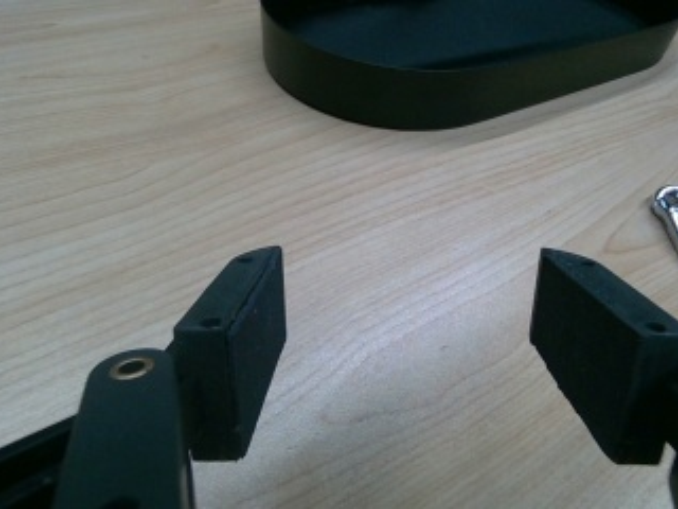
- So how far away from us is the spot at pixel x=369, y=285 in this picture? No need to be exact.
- roughly 16 centimetres
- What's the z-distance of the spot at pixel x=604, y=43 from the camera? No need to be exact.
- roughly 24 centimetres
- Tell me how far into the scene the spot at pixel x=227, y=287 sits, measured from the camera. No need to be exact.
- roughly 8 centimetres
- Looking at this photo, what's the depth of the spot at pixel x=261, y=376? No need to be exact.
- roughly 9 centimetres
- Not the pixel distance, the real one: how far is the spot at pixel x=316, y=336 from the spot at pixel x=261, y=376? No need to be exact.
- roughly 6 centimetres
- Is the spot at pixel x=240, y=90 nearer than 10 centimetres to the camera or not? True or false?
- false
